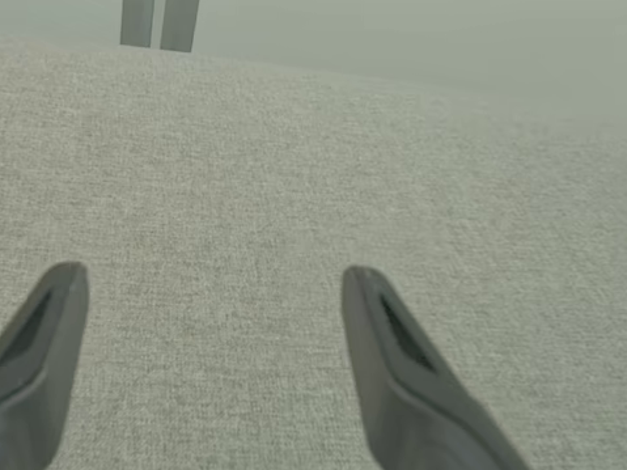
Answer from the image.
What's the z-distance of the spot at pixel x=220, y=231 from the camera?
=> 25.1 cm
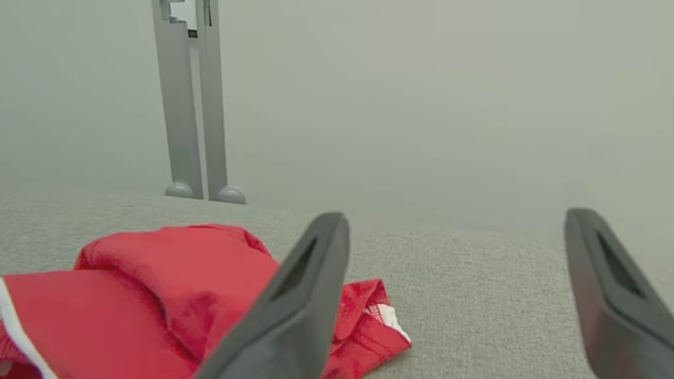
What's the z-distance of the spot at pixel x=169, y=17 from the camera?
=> 74.7 cm
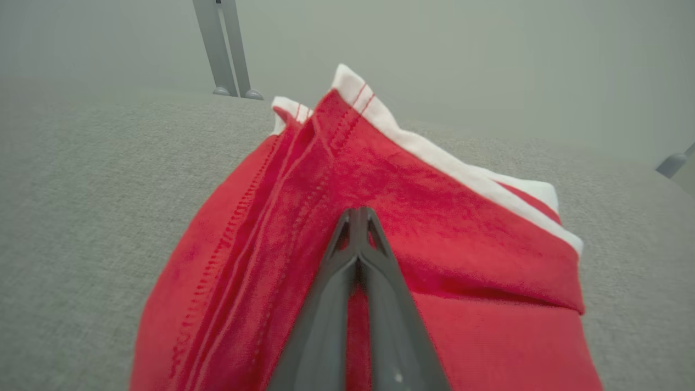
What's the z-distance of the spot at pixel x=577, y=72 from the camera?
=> 47.9 cm
